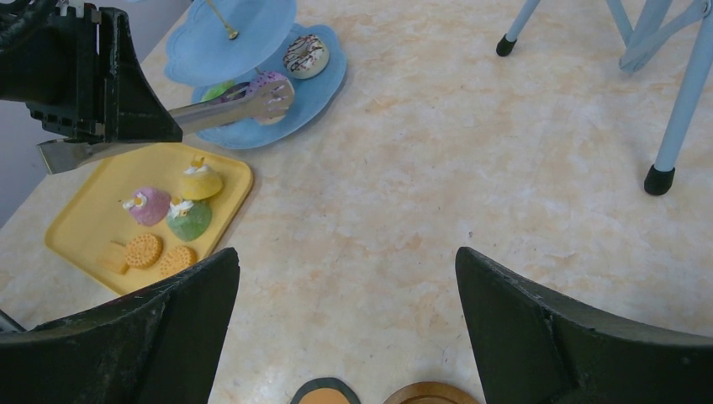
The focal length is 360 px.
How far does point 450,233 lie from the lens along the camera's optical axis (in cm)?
37.6

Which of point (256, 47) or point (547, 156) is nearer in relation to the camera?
point (547, 156)

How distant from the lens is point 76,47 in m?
0.254

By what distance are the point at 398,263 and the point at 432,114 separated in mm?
199

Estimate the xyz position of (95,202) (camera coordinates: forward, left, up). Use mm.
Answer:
(564, 410, 3)

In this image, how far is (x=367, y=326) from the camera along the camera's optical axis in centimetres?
35.5

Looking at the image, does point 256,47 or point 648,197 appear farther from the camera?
point 256,47

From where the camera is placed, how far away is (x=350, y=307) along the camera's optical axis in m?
0.369

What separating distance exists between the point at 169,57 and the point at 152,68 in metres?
0.284

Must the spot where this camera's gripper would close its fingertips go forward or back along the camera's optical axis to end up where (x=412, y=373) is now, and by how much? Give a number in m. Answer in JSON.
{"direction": "forward", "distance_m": 0.174}

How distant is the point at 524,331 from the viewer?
90 mm

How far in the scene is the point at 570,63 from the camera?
434 millimetres

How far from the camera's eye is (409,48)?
20.78 inches

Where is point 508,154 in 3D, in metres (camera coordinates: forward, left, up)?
(0.400, -0.167, 0.055)

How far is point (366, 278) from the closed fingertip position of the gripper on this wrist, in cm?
23.7

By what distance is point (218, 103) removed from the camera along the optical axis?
0.398 m

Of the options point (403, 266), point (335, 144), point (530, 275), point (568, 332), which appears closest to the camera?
point (568, 332)

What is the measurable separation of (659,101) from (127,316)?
49.4 centimetres

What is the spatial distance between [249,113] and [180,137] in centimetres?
9.7

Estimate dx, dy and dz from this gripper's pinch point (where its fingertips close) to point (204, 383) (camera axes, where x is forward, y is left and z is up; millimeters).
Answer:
(-36, 44, -36)

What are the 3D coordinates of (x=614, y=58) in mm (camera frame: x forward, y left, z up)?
(419, -300, 170)

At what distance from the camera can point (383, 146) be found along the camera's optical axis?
17.94 inches

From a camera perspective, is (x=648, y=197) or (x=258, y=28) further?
(x=258, y=28)

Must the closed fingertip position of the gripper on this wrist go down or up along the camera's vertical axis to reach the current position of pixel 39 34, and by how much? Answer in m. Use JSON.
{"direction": "up", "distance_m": 0.136}

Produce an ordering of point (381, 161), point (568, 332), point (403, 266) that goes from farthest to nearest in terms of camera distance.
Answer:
point (381, 161), point (403, 266), point (568, 332)

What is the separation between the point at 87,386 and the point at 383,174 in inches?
15.21

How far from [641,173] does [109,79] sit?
1.557 ft
